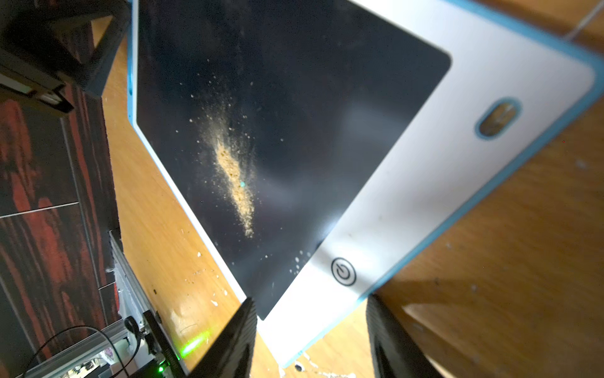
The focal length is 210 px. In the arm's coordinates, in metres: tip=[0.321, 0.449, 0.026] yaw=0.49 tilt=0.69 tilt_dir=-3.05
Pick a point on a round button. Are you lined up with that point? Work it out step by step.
Round button: at (343, 269)
Where the gripper would land if lowered vertically: (324, 288)
Gap right in the image ≈ 0.010 m
Gap up in the image ≈ 0.014 m
Image right, in the arm's axes = (cos(yaw), sin(yaw)) = (cos(0.49), sin(0.49)) = (0.882, 0.471)
Image up, in the arm's axes = (-sin(yaw), cos(yaw)) = (-0.471, 0.882)
Move = gap right × image right + gap up × image up = 0.010 × (0.882, 0.471) + 0.014 × (-0.471, 0.882) = (0.002, 0.017) m
New position = tip + move = (0.321, 0.449) + (0.002, 0.017) = (0.323, 0.466) m
Length of the move = √(0.002² + 0.017²) = 0.017 m
Lined up (within 0.02 m)? 0.017 < 0.02, so yes
